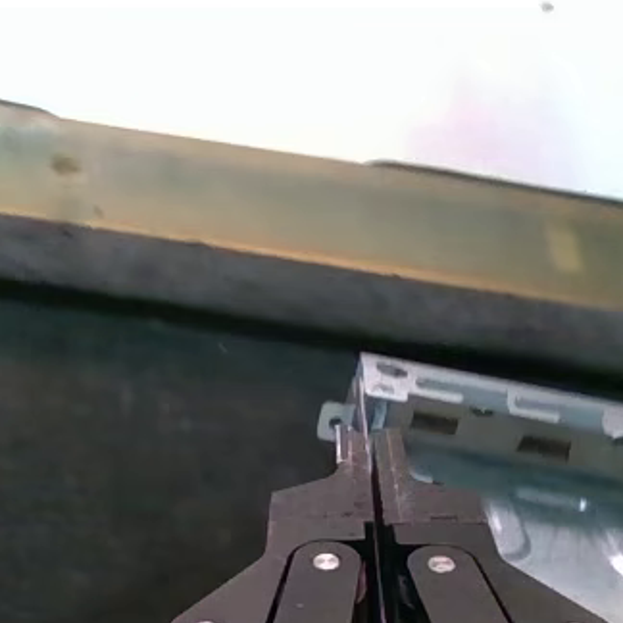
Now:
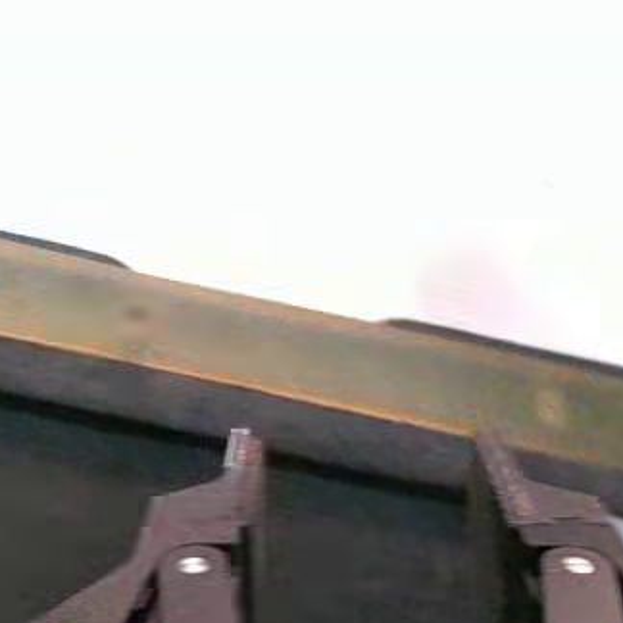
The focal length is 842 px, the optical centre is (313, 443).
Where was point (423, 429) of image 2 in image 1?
[416, 281]
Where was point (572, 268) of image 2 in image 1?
[579, 98]
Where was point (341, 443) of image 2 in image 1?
[318, 302]
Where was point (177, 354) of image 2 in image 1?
[116, 210]
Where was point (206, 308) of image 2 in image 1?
[149, 155]
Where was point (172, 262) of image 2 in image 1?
[110, 113]
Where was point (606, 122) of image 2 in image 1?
out of view
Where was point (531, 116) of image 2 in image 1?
out of view
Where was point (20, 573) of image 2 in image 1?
out of view
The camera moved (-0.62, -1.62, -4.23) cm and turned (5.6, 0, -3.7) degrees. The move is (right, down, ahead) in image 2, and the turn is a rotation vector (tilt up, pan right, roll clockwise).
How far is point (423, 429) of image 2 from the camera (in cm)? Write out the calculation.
Match in image 1: (416, 281)
Lens distortion: small
Without the rotation = (416, 281) rotated by (-5.6, 0, 3.7) degrees = (422, 372)
Shift in y = 372 - 429 = -57 px
Pixels from centre = 372 - 443 = -71 px
Depth = (focal length * move down - pixels from centre * move ahead) / shift = (842 * (-1.62) - (-71) * (-4.23)) / (-57) = (-1364.04 - 300.33) / (-57) = -1664.37 / (-57) = 29.2 cm
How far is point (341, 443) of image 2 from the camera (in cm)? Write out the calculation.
Match in image 1: (318, 302)
Lens distortion: small
Without the rotation = (318, 302) rotated by (-5.6, 0, 3.7) degrees = (324, 386)
Shift in y = 386 - 443 = -57 px
Pixels from centre = 386 - 443 = -57 px
Depth = (focal length * move down - pixels from centre * move ahead) / shift = (842 * (-1.62) - (-57) * (-4.23)) / (-57) = (-1364.04 - 241.11) / (-57) = -1605.15 / (-57) = 28.2 cm
